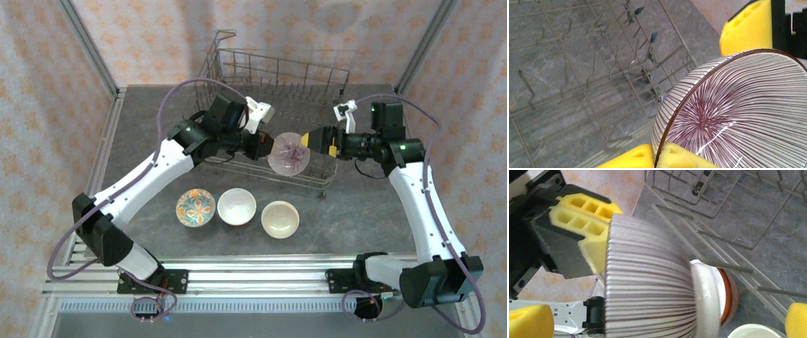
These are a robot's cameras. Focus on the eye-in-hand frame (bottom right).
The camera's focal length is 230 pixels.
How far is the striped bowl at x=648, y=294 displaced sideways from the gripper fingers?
left 0.8 cm
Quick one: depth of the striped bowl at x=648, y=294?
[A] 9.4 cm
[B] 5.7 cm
[A] 9.4 cm
